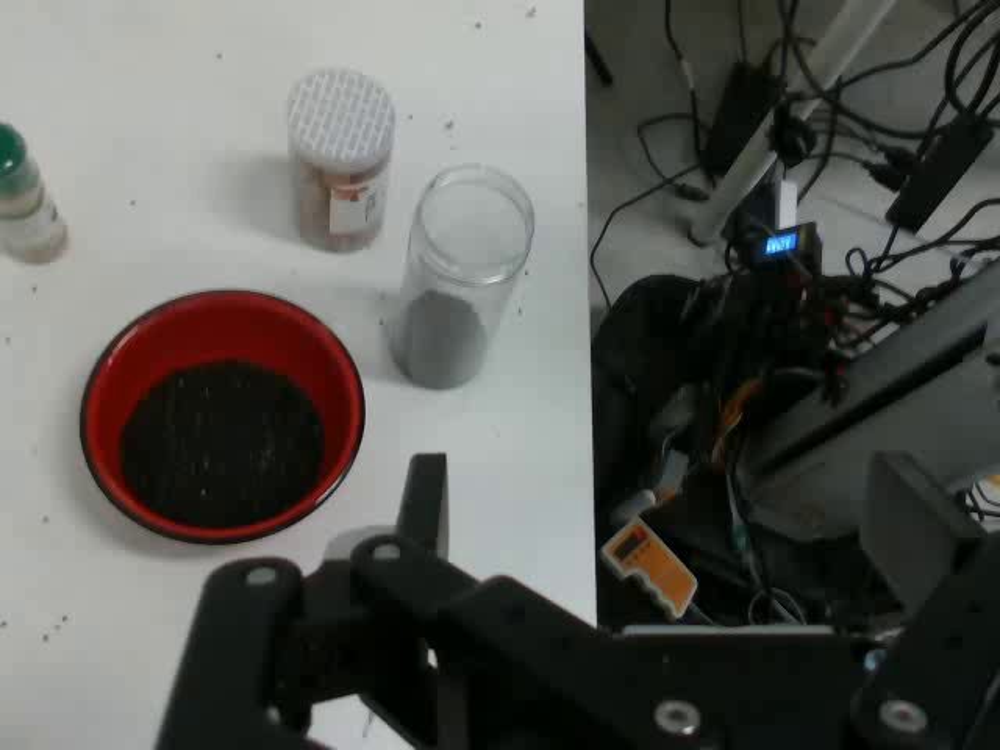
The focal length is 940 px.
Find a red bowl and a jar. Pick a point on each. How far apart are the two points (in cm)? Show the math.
Red bowl: pixel (210, 327), depth ≈ 58.5 cm
Jar: pixel (341, 116), depth ≈ 56.4 cm
Offset in the image plane ≈ 15.0 cm
Depth offset = 58.5 − 56.4 = 2.1 cm
Straight-line distance = √(offset in the image plane² + depth offset²) = √(15.0² + 2.1²) = 15.1 cm
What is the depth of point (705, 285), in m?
1.12
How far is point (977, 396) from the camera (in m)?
0.65
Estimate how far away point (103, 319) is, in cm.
61.7
